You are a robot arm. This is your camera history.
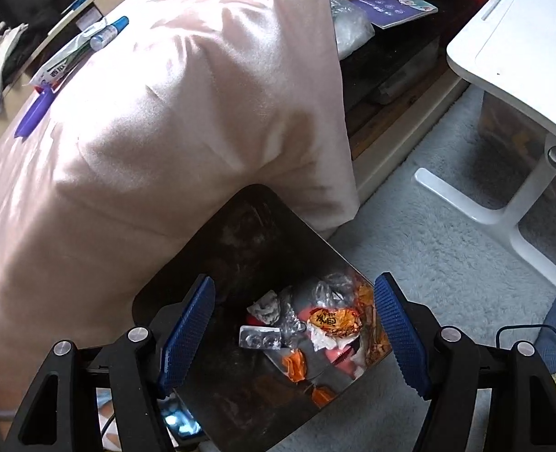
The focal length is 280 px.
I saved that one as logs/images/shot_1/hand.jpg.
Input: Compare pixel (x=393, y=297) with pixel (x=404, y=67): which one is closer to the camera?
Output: pixel (x=393, y=297)
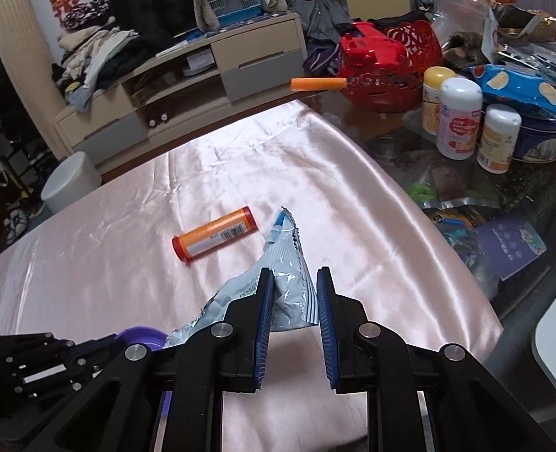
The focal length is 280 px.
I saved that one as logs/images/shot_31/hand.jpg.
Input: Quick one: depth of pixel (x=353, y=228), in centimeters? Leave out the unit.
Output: 29
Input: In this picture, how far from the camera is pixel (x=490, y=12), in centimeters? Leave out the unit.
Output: 28
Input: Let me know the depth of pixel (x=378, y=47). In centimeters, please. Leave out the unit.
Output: 38
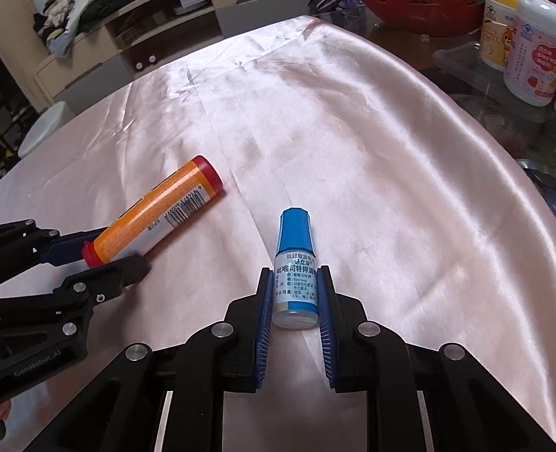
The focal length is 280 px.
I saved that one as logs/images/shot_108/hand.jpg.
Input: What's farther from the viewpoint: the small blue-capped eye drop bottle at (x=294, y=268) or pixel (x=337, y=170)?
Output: pixel (x=337, y=170)
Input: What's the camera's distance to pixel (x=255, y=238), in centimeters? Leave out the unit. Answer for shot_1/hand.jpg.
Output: 38
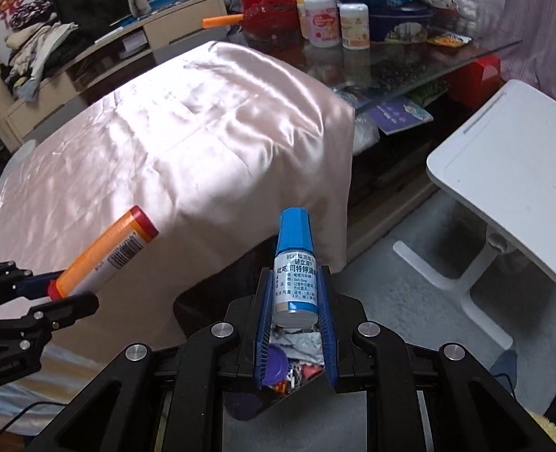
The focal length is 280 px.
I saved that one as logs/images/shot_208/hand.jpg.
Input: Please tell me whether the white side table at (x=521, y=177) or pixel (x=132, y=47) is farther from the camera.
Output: pixel (x=132, y=47)
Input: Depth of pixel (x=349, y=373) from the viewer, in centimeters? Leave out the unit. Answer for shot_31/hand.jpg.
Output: 6
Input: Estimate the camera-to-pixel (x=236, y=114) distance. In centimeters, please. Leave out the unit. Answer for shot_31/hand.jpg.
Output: 146
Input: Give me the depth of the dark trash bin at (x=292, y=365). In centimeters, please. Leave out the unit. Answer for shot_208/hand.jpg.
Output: 46
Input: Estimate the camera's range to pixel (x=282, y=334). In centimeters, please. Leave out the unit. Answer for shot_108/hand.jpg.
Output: 12
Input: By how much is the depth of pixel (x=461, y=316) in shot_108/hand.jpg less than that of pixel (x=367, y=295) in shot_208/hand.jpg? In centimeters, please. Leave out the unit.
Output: 44
